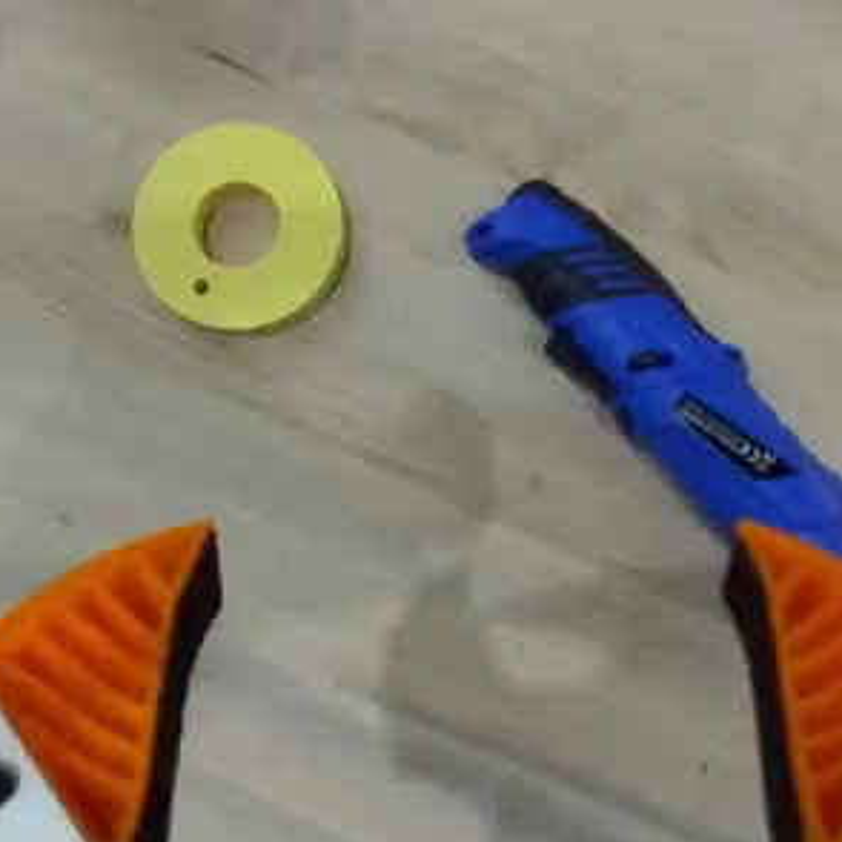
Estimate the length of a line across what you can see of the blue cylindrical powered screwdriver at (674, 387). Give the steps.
True size ≈ 5.3 cm
Endpoints: (625, 434), (723, 342)
Size in pixels = √((723 - 625)² + (434 - 342)²) = 134 px
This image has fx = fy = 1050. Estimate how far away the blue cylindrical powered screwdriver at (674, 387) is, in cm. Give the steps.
Depth = focal length × true size / size in pixels = 1050 × 5.3 / 134 = 41.5 cm
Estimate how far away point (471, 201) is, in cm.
45.4
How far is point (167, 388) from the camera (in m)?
0.453
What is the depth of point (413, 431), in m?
0.448
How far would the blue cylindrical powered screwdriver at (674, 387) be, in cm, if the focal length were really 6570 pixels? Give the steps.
Depth = focal length × true size / size in pixels = 6570 × 5.3 / 134 = 259.9 cm
